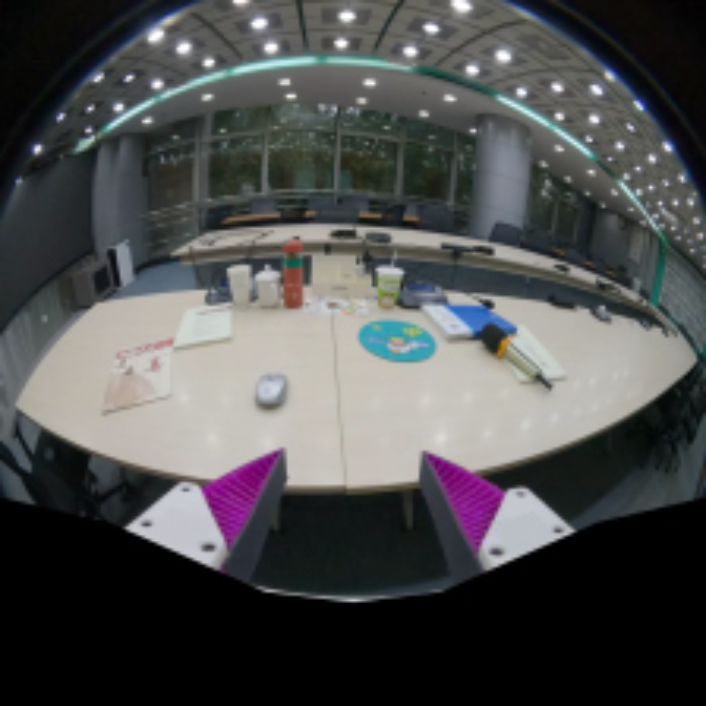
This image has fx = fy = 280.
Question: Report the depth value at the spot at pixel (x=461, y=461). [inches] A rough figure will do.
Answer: 17 inches

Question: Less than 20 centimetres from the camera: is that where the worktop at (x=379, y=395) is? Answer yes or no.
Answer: no

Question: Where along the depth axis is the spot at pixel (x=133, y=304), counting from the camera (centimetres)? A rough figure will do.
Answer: 92 centimetres

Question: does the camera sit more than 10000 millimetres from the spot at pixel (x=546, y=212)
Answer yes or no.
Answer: no

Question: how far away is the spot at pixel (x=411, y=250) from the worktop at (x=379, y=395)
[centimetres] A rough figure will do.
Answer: 173 centimetres

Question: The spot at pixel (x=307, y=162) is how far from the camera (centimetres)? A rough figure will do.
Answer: 435 centimetres

